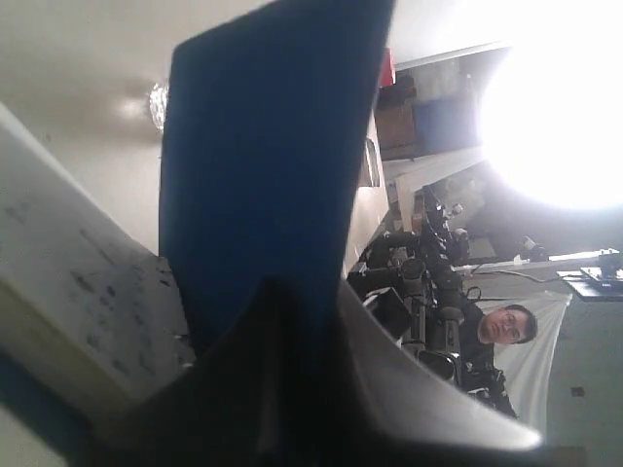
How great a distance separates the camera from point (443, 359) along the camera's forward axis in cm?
84.5

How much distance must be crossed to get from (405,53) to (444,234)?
210.4 centimetres

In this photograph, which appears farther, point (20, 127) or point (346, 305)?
point (20, 127)

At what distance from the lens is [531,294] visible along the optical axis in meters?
2.41

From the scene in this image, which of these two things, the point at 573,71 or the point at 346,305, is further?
the point at 573,71

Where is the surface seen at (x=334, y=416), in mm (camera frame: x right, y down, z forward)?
(4, 32, 75)

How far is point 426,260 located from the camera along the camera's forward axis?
3.495 ft

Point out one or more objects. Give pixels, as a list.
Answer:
- binder [263, 165]

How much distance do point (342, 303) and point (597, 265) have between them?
4.283 feet

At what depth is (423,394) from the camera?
0.07m

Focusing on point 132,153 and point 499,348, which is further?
point 499,348

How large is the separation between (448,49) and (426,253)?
220.5cm

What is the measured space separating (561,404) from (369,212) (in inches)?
107.90

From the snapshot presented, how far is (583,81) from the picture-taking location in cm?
260.7

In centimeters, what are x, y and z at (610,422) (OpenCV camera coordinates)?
(199.9, 140.4, 320.8)

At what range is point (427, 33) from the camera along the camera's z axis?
2.78 m

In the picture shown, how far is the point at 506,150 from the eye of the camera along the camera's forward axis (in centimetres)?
302.0

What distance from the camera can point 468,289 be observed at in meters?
1.01
